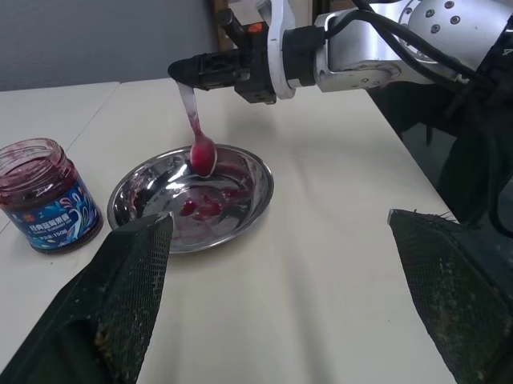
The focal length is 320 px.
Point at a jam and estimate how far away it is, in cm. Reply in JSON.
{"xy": [31, 164], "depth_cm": 22.0}
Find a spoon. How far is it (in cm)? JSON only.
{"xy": [194, 120], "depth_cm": 29.5}
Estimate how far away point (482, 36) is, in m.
0.210
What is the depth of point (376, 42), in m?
0.225
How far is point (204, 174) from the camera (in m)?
0.301
